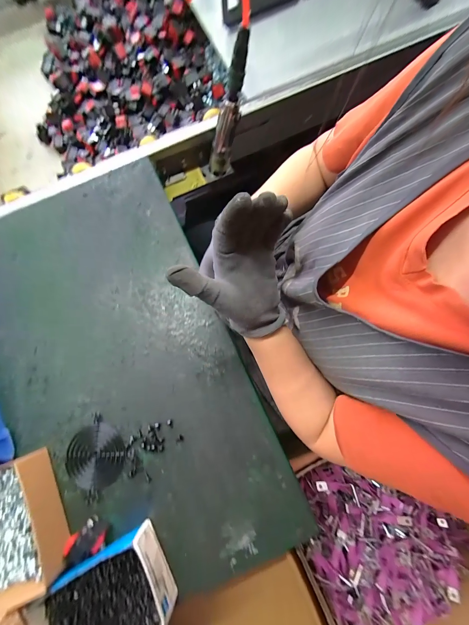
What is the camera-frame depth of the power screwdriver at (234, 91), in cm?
46.0
